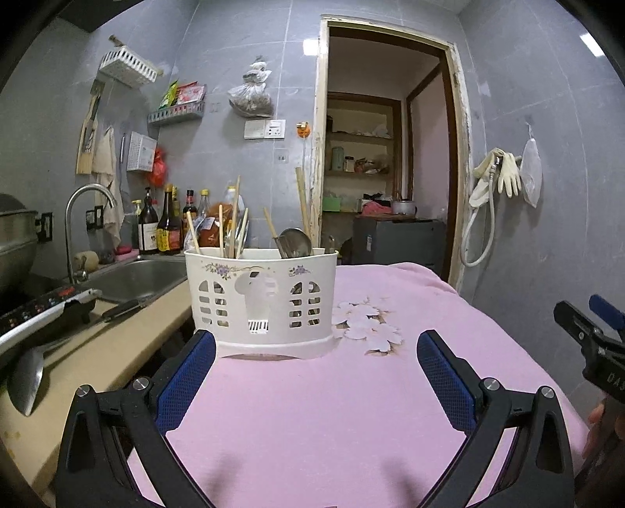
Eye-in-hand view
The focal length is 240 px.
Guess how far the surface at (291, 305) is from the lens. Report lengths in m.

0.26m

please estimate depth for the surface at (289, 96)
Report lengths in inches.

33in

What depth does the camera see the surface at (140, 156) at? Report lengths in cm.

69cm

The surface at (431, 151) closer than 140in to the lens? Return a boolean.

true

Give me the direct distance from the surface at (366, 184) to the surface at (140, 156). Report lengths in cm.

195cm

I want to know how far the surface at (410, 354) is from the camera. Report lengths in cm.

29cm

